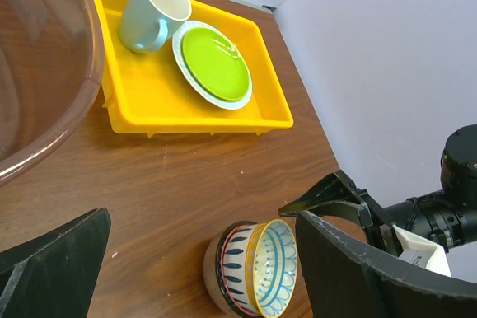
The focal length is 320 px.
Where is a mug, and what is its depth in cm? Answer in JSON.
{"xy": [157, 9], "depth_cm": 42.9}
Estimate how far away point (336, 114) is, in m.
0.890
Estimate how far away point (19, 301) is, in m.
0.080
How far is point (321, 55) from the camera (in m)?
0.895
